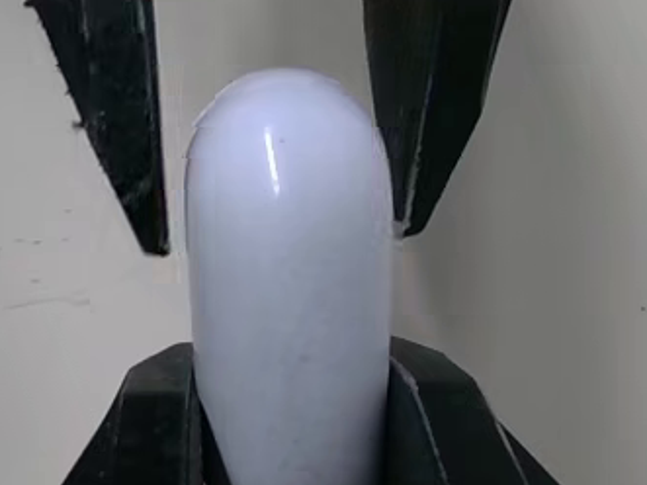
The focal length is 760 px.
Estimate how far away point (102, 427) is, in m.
0.076
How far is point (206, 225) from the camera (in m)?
0.072
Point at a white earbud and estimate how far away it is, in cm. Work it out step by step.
Pixel: (286, 175)
Endpoints: (192, 309), (389, 309)
Size in pixels = 389 − 192 = 197 px
Physical size ≈ 1.9 cm
Distance = focal length × physical size ÷ size in pixels = 760 × 1.9 ÷ 197 = 7.3 cm
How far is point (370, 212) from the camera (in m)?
0.072
